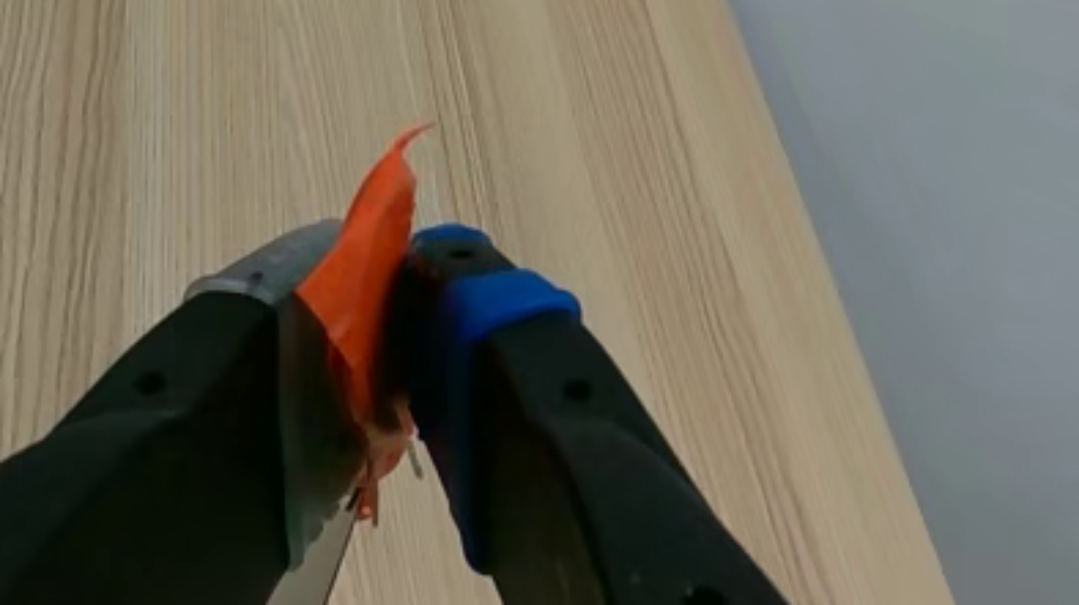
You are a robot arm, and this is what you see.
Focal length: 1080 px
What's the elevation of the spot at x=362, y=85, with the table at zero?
0 millimetres

